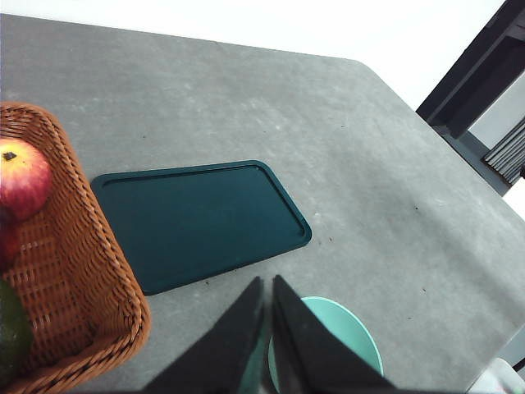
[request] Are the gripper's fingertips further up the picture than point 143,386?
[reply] Yes.
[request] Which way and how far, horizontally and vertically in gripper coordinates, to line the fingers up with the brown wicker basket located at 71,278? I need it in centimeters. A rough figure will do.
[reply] 18 centimeters left / 12 centimeters down.
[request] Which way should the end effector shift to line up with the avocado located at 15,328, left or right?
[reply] Left.
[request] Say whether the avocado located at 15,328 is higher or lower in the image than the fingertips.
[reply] Lower.
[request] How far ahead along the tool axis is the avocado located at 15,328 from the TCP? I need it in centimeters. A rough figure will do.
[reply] About 11 centimeters.
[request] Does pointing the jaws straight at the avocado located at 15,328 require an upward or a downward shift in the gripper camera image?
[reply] Down.
